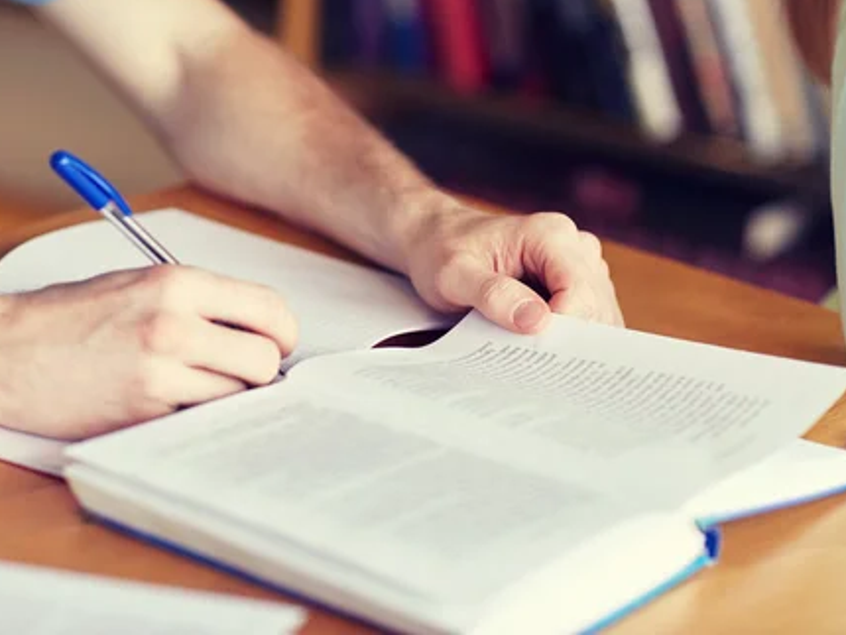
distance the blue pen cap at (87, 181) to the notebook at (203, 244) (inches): 4
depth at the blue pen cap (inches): 42
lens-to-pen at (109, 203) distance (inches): 43
